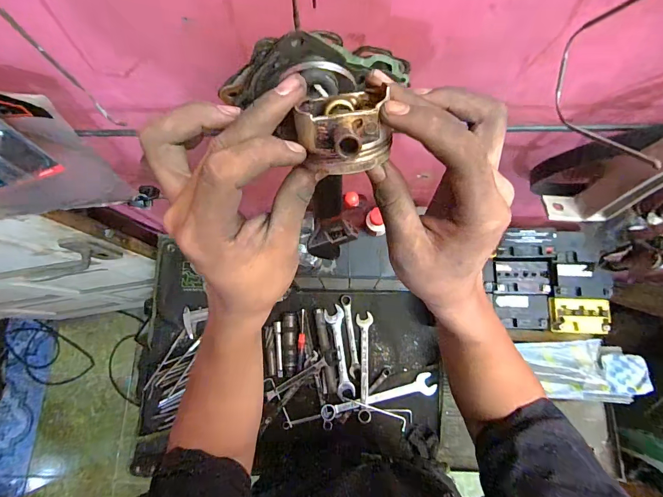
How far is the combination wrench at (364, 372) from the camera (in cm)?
78.1
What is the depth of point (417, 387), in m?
0.76
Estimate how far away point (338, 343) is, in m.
0.79
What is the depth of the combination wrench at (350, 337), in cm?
80.2
